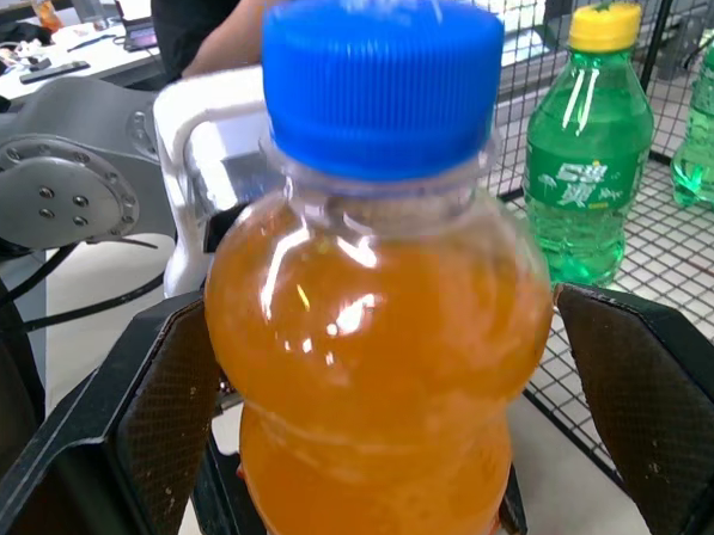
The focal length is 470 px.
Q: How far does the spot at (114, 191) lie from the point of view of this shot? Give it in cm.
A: 18.8
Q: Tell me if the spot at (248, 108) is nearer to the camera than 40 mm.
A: No
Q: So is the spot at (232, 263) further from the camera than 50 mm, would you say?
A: Yes
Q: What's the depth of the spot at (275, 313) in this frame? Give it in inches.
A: 2.6
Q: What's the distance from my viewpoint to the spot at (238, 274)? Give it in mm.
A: 72
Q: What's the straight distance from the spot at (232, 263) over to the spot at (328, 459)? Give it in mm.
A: 35
